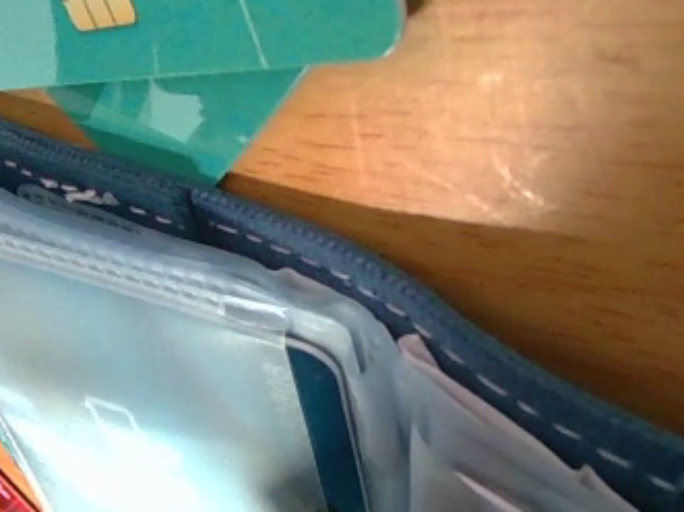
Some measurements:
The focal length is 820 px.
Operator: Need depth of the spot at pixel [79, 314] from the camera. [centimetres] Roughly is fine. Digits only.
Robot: 8
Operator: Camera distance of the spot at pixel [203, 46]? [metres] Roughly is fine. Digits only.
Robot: 0.06
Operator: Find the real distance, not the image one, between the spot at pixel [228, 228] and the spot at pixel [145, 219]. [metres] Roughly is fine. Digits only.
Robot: 0.01
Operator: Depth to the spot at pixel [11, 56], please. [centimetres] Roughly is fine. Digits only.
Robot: 7
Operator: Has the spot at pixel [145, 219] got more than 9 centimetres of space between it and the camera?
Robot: no
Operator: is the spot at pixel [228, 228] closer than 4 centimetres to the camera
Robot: no
